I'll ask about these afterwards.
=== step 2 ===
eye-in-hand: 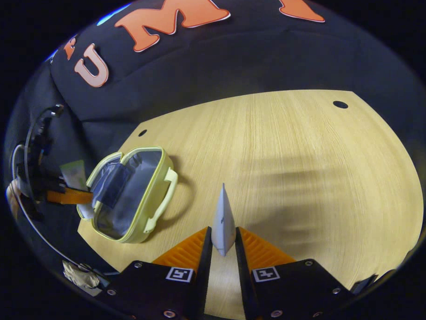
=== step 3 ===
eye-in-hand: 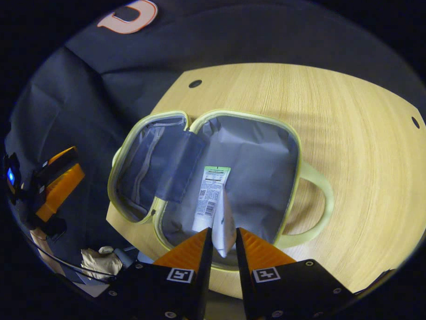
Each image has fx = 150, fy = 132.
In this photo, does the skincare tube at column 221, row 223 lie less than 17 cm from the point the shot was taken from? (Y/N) Y
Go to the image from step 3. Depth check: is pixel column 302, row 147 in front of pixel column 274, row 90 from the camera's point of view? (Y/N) Y
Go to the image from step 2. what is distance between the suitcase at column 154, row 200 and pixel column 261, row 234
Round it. 23 cm
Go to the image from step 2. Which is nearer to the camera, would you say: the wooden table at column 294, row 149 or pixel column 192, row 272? Pixel column 192, row 272
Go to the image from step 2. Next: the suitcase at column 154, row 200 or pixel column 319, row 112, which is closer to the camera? The suitcase at column 154, row 200
